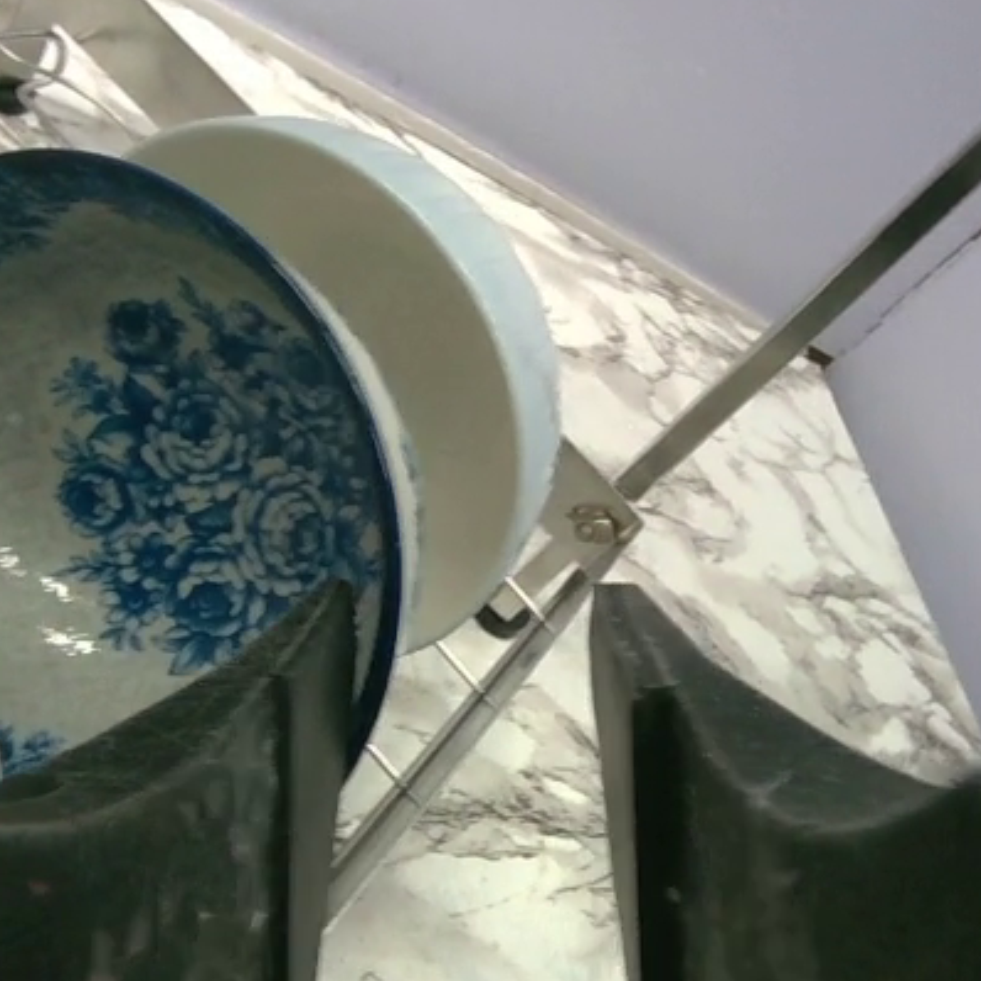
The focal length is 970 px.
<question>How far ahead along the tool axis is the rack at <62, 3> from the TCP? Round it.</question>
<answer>Looks like 24 centimeters.</answer>
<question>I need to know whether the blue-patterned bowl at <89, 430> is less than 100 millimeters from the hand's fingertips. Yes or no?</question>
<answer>yes</answer>
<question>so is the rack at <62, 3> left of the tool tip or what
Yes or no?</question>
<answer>yes</answer>
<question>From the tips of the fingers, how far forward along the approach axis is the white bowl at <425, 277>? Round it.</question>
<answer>Around 6 centimeters to go.</answer>
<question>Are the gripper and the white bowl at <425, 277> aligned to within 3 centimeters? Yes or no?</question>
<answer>yes</answer>
